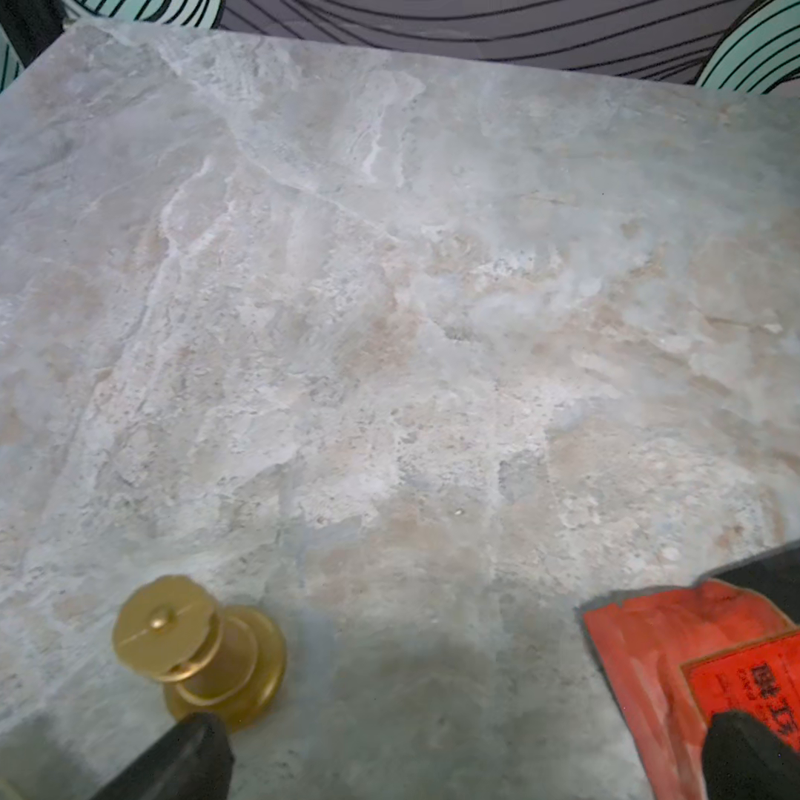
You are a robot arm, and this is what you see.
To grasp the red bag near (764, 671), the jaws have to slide right.
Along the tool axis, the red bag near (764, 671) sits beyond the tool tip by 0.037 metres.
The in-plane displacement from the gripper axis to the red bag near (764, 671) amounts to 0.084 metres to the right and 0.026 metres down.
